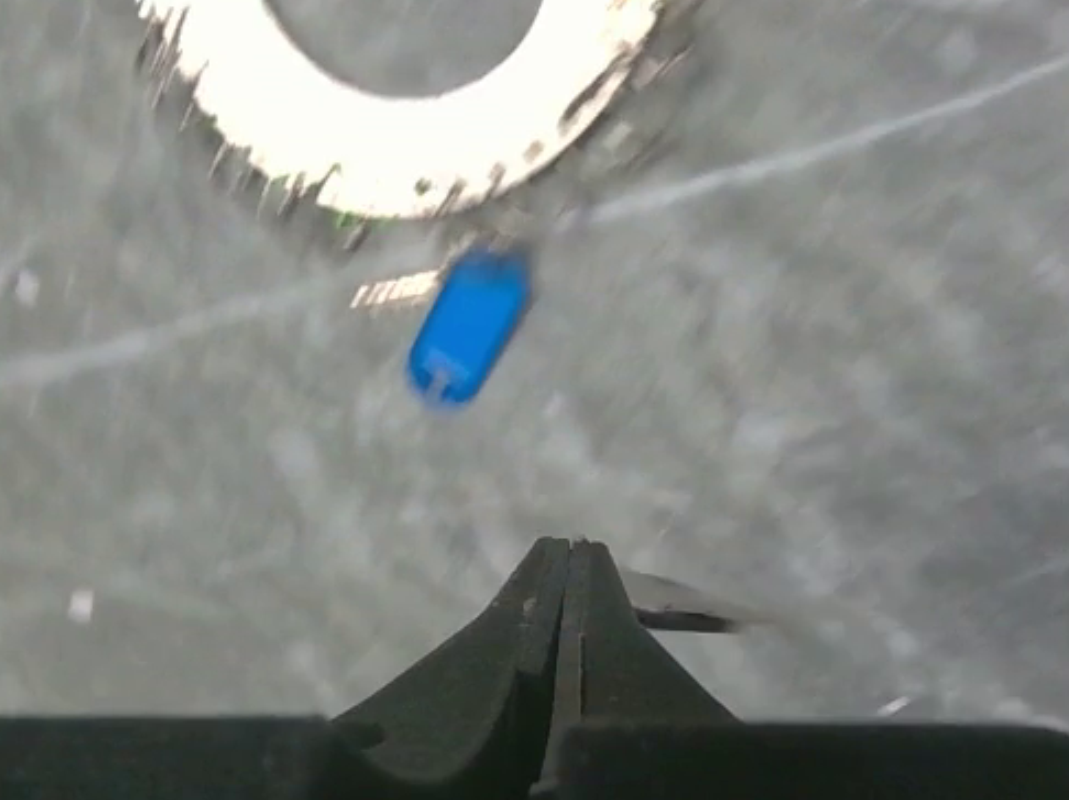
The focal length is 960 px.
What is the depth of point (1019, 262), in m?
0.239
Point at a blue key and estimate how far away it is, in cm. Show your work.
Location: (465, 324)
Endpoints: (431, 400), (507, 249)
Span in pixels = √((507 − 431)² + (400 − 249)²) = 169 px
Real span ≈ 4.9 cm
Depth = focal length × real span ÷ span in pixels = 960 × 4.9 ÷ 169 = 27.8 cm
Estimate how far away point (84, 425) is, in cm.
30.3
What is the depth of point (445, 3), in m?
0.251
